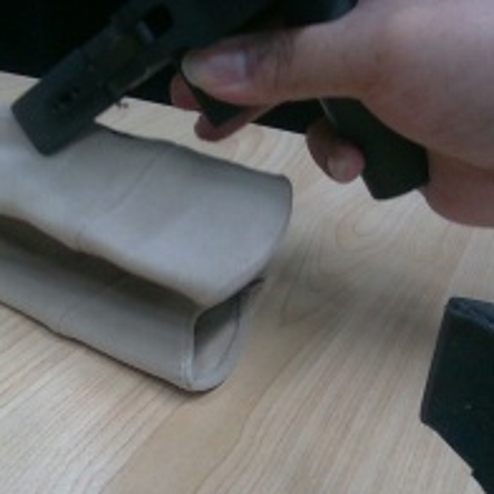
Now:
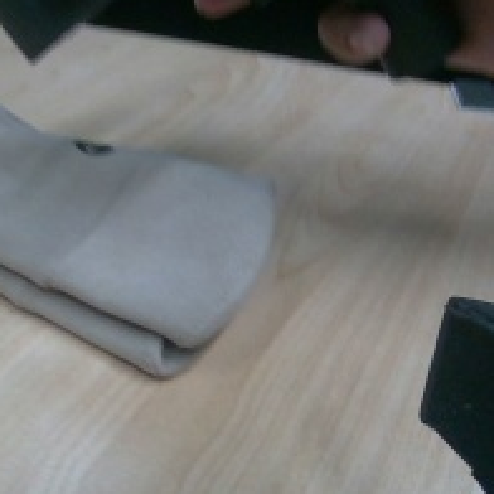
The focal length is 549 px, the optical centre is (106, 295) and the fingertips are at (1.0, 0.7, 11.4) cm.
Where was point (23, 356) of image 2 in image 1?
[50, 377]
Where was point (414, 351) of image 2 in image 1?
[405, 394]
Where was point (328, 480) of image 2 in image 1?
out of view
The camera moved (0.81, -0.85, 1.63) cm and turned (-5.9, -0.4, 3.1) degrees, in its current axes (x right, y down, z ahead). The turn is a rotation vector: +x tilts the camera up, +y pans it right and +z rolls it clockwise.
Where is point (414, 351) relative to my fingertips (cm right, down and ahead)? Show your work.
Match in image 1: (405, 394)
Lens distortion: small
With the camera's turn undone = (405, 394) rotated by (5.9, 0.4, -3.1) degrees = (410, 321)
Shift in y = 321 - 351 = -30 px
Pixels from centre = 321 - 295 = 26 px
Depth = (focal length · move down - pixels from centre · move ahead) / shift = (549 · (-0.85) - 26 · 1.63) / (-30) = (-466.65 - 42.38) / (-30) = -509.03 / (-30) = 17.0 cm
Right of the camera = (x - centre x) · depth / focal length = (414 - 106) · 17.0 / 549 = 9.5 cm
Down from the camera = (y - centre y) · depth / focal length = (351 - 295) · 17.0 / 549 = 1.7 cm
Offset = (right, down, depth) - fingertips = (9.5, 1.7, 17.0) - (1.0, 0.7, 11.4) = (8.5, 1.0, 5.6) cm
Would closing now pinch that exact spot? no
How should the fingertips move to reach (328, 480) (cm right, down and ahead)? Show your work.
Match in image 1: out of view, so can't triangulate
Depth by eye ≈ 14.0 cm
Right of the camera = (x - centre x) · depth / focal length = (328 - 106) · 14.0 / 549 = 5.7 cm
Down from the camera = (y - centre y) · depth / focal length = (480 - 295) · 14.0 / 549 = 4.7 cm
Offset = (right, down, depth) - fingertips = (5.7, 4.7, 14.0) - (1.0, 0.7, 11.4) = (4.7, 4.0, 2.6) cm
Would closing now pinch that exact spot? no
